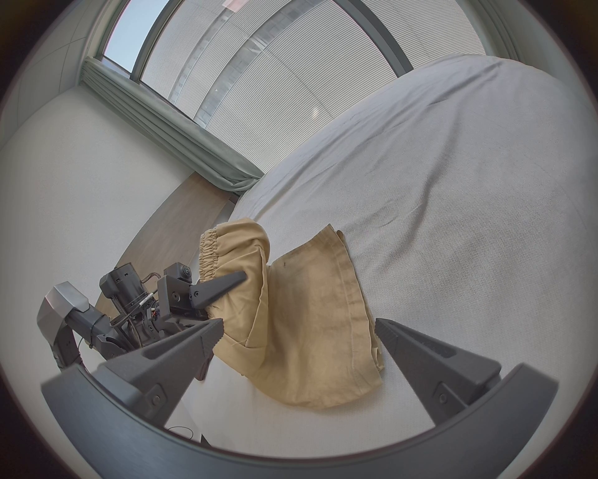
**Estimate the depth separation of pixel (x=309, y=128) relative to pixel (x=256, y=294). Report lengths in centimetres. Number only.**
86.4

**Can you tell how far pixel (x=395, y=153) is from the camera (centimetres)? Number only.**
28.5

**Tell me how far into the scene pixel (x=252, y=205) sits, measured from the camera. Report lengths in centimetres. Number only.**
88.5

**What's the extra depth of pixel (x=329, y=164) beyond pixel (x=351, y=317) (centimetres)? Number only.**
29.4

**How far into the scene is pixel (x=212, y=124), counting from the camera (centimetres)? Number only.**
102.6

